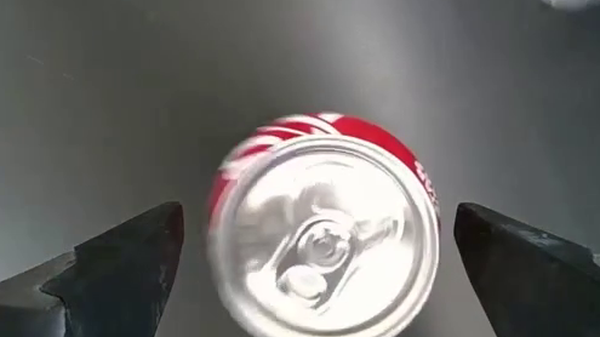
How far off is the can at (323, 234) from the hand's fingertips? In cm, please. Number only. 0.6
